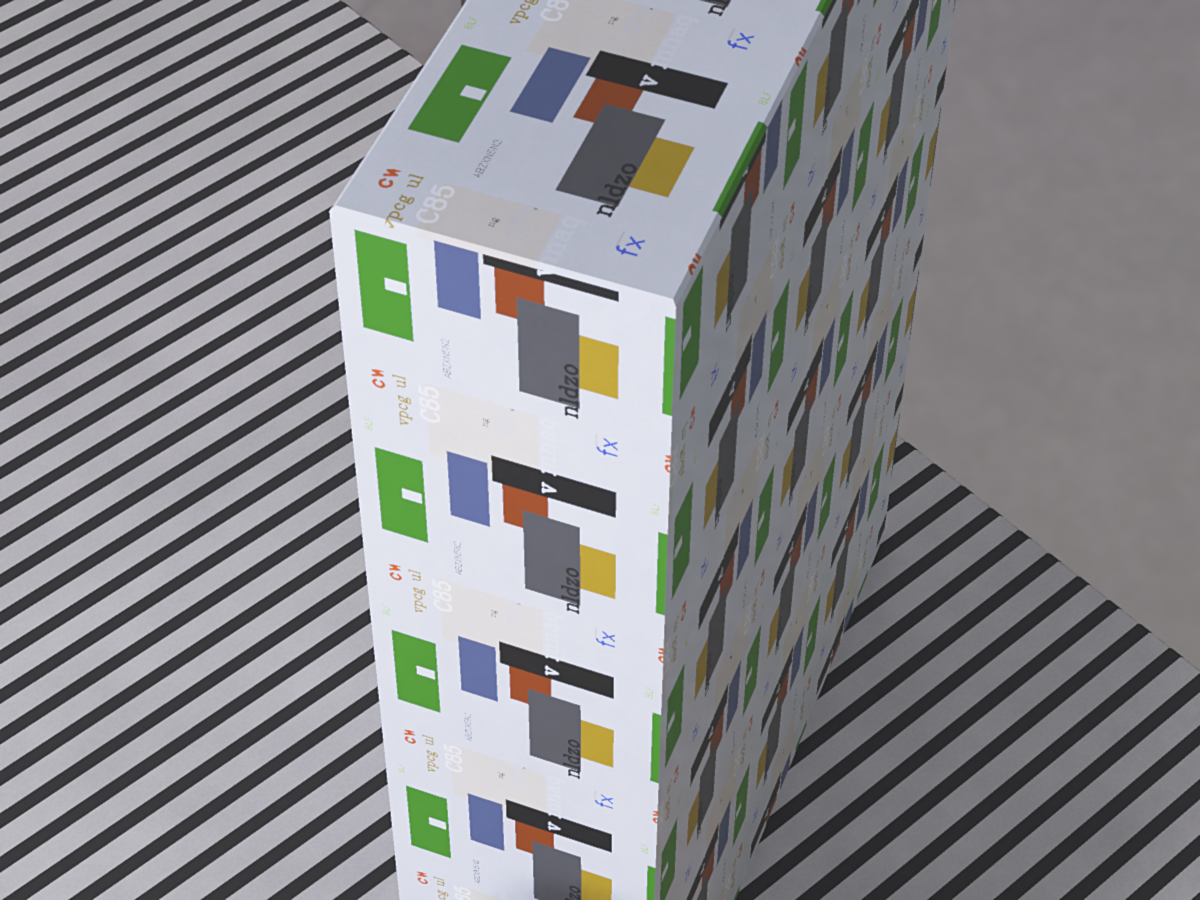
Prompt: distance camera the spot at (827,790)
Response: About 687 mm.

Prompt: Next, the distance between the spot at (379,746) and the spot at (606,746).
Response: About 191 mm.

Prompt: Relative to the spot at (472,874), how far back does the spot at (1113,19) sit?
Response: About 1357 mm.

